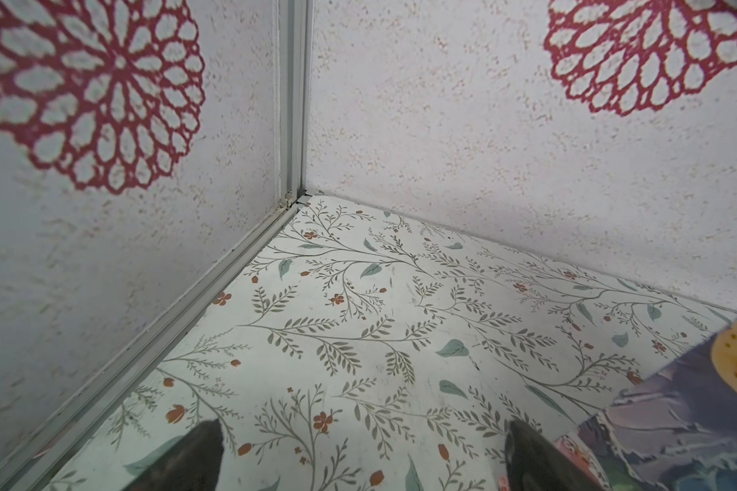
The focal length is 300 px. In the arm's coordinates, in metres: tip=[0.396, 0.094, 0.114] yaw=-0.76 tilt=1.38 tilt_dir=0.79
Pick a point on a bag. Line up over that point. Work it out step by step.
Bag: pixel (701, 441)
Where the gripper would land: below the picture
Error right in the picture ≈ 0.115 m
Error up in the picture ≈ 0.002 m
Picture right, in the arm's axes = (cos(yaw), sin(yaw)) = (cos(-0.76), sin(-0.76)) = (0.725, -0.689)
Picture up, in the arm's axes = (-sin(yaw), cos(yaw)) = (0.689, 0.725)
Move = error right × picture right + error up × picture up = 0.115 × (0.725, -0.689) + 0.002 × (0.689, 0.725) = (0.085, -0.078) m
Target = tip + move = (0.396, 0.094) + (0.085, -0.078) = (0.481, 0.016) m
Length of the move = √(0.085² + (-0.078)²) = 0.115 m
Lined up before the move (within 0.02 m)? 0.115 ≥ 0.02, so no
